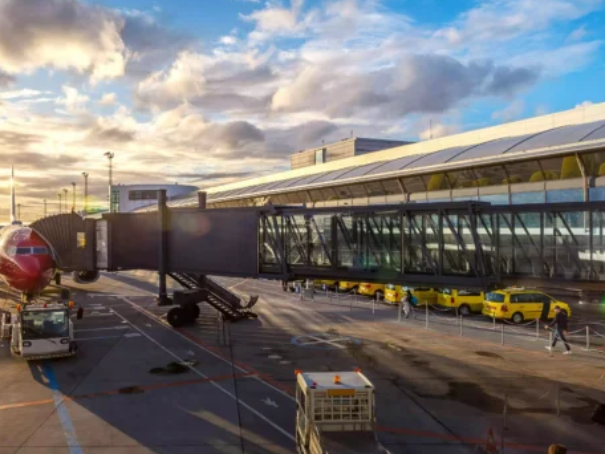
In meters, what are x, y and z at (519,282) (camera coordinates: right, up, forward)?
(8.75, -2.30, 22.02)

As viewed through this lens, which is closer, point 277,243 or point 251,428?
point 251,428

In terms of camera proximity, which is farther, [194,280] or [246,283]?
[246,283]

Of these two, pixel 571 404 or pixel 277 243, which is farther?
pixel 277 243

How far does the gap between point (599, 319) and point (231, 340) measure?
25622 millimetres

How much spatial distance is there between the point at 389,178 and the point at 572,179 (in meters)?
13.8

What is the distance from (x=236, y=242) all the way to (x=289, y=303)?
13663 mm

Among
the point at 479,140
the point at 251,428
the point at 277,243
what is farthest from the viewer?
the point at 479,140

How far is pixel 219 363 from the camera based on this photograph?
21710mm

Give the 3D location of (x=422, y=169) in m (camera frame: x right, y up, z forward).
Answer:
(9.17, 4.58, 40.75)

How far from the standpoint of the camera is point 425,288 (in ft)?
125

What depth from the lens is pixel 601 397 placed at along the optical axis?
64.6 ft

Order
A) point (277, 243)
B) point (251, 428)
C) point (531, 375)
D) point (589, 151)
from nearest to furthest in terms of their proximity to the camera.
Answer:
point (251, 428)
point (531, 375)
point (277, 243)
point (589, 151)

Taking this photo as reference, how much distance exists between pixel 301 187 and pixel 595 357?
105ft

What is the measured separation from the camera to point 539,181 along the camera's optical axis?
3589 centimetres

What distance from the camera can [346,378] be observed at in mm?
12322

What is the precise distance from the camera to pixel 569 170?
34311 mm

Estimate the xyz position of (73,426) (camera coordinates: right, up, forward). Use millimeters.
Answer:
(-7060, -6195, 13844)

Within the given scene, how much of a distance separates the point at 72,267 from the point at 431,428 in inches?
1108

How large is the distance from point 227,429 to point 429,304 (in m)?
27.3

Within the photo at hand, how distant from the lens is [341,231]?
84.3 feet

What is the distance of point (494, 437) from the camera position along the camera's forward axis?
15257 mm

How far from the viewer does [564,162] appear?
3442cm
